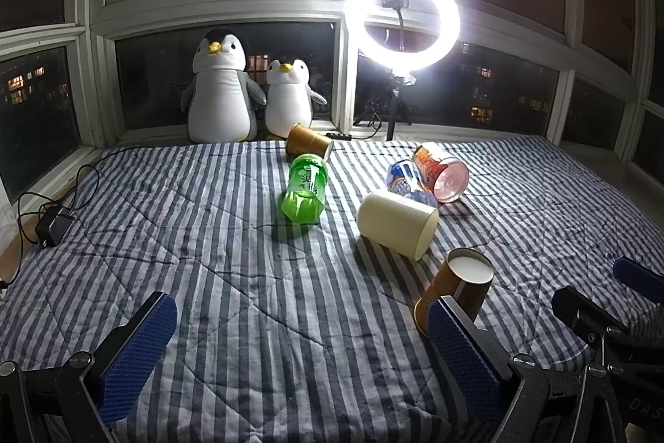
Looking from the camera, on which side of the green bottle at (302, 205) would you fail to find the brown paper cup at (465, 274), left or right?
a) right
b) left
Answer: b
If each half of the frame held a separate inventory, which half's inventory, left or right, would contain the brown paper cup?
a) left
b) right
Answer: b
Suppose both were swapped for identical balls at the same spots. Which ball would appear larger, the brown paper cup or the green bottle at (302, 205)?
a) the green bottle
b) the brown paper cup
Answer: b
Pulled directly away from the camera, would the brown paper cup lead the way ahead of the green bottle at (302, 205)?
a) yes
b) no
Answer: b
